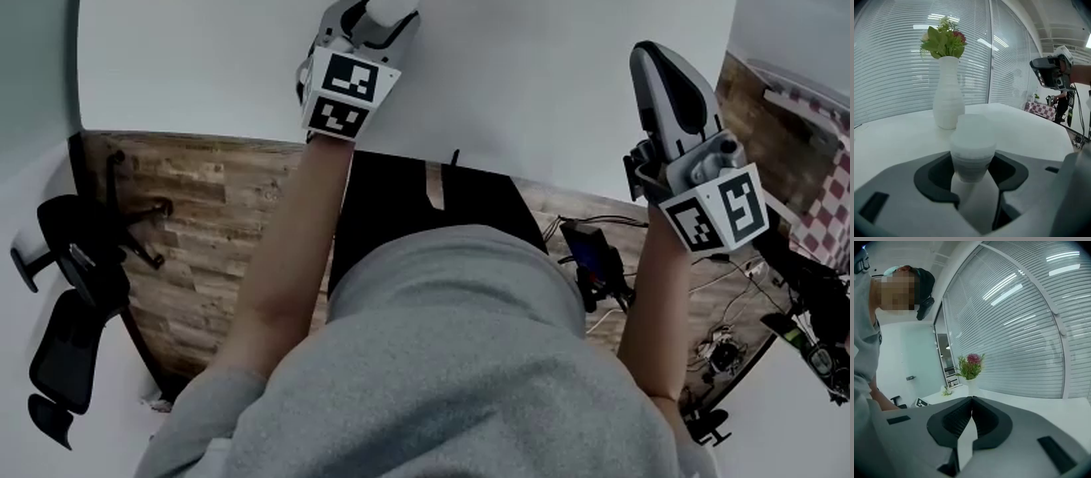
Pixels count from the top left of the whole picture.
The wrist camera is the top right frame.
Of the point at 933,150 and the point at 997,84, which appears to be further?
the point at 997,84

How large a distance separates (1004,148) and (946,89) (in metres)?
0.209

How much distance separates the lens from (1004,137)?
0.680 ft

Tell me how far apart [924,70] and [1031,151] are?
57.9 centimetres

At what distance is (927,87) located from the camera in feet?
1.102

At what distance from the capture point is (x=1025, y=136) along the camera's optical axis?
0.212 m

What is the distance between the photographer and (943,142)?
0.550ft

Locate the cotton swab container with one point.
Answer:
(972, 150)

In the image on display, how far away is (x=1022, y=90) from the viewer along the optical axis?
40.47 inches

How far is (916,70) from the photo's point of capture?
0.270 metres

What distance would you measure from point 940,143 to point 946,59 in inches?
8.23

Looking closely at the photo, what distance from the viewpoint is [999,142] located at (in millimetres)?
187

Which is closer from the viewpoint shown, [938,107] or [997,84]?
[938,107]

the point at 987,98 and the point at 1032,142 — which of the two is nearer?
the point at 1032,142

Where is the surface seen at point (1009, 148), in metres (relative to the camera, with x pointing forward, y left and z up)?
(0.166, -0.100, -0.080)

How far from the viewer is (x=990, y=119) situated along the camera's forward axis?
31.5 centimetres

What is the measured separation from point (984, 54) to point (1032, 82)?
5.254 feet

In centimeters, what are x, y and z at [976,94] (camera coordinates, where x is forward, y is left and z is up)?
(54.5, -3.6, 19.2)
